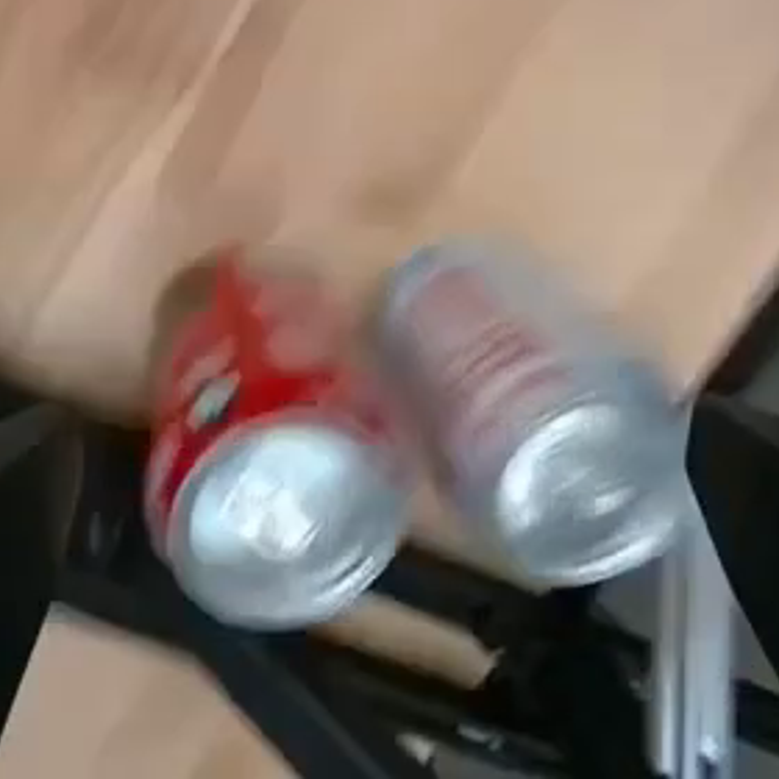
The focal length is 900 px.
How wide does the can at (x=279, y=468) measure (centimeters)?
6.0 centimetres
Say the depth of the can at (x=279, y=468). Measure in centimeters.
20.6 centimetres
